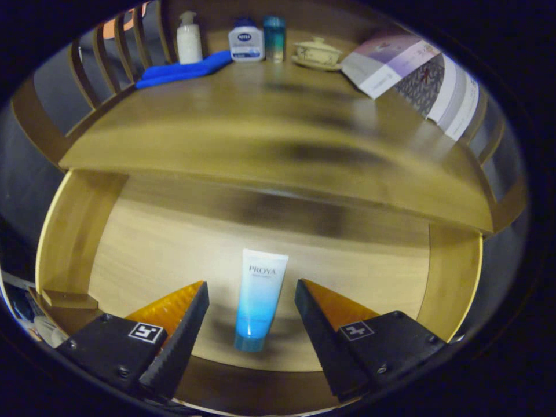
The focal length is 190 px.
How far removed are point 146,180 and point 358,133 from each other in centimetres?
27.9

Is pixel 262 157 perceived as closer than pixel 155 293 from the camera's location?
Yes

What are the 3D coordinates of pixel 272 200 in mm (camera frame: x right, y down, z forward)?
(-6, -12, 224)

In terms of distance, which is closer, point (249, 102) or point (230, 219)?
point (249, 102)

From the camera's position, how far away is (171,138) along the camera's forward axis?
115mm

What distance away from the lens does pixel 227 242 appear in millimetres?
196

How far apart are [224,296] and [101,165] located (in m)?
0.193

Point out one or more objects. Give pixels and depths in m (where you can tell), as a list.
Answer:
- pump bottle [189,39]
- lidded cup [317,53]
- blue cloth [184,69]
- countertop [282,133]: 0.121 m
- open drawer [155,255]: 0.180 m
- white bottle [246,41]

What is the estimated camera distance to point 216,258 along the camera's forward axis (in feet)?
0.615

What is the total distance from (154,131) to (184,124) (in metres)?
0.030

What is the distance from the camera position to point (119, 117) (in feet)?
0.459

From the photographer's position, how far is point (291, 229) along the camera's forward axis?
21.0 centimetres

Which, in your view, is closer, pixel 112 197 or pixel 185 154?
pixel 185 154

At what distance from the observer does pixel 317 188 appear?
4.03 inches

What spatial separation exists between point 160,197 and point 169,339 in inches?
8.46

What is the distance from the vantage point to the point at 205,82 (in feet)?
0.576

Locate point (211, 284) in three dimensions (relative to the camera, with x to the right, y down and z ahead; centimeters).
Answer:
(-6.9, 9.3, 17.3)

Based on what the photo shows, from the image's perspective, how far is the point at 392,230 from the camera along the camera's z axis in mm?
217
